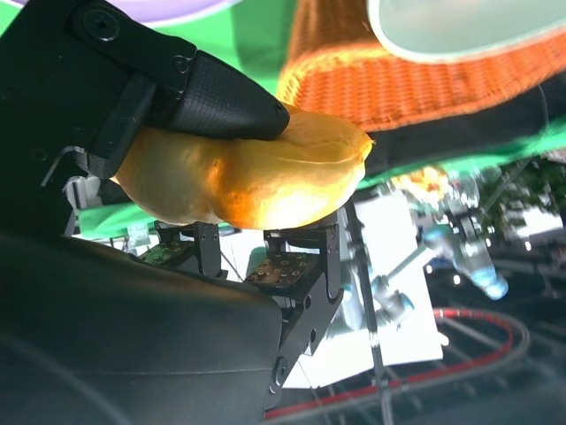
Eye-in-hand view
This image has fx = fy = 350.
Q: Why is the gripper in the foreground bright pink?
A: The gripper is black, not pink.
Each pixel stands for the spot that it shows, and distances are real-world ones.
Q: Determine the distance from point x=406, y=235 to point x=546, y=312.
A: around 3.86 metres
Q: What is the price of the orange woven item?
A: The price of the orange woven item cannot be determined from the photo.
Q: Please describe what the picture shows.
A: A black gripper holds a shiny, yellowish-orange, rounded object above a green surface bearing an orange woven item and pale dishware, with a cluttered room in the background.
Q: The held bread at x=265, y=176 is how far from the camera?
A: around 0.08 metres
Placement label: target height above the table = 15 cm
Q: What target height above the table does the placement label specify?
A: 15 cm.
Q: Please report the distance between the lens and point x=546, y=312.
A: around 4.44 metres
